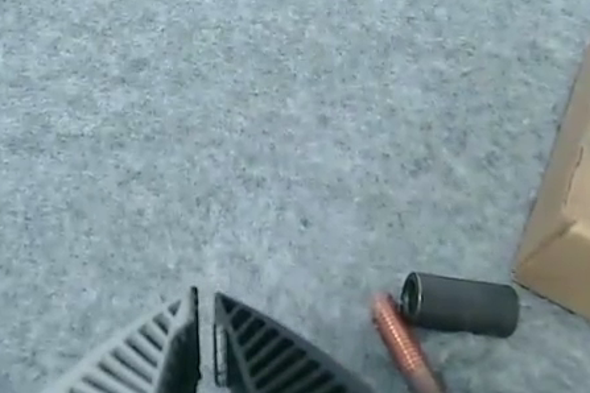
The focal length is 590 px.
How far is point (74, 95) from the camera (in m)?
0.23
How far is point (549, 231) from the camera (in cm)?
19.4
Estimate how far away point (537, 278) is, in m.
0.20
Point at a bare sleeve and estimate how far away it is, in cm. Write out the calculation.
Location: (461, 305)
Opposite edges: (398, 297), (519, 314)
Apparent size = sqrt((519 - 398)^2 + (314 - 297)^2) = 122 px
Real size: about 3.8 cm
Distance = focal length * real size / apparent size = 590 * 3.8 / 122 = 18.4 cm
